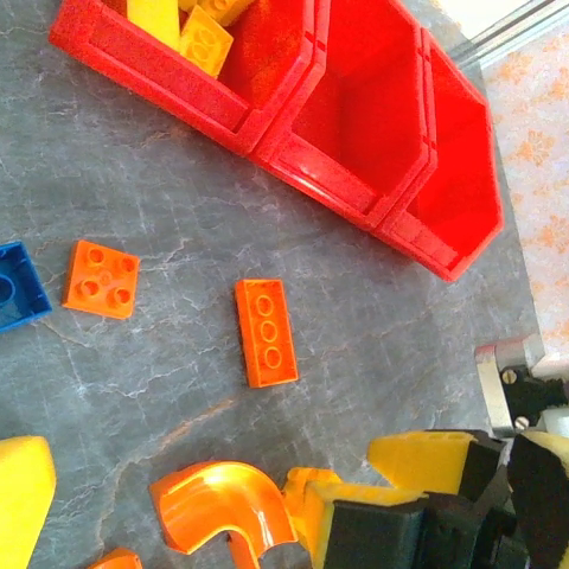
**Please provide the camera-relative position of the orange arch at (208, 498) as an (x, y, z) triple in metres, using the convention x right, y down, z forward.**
(-0.032, 0.107, 0.234)

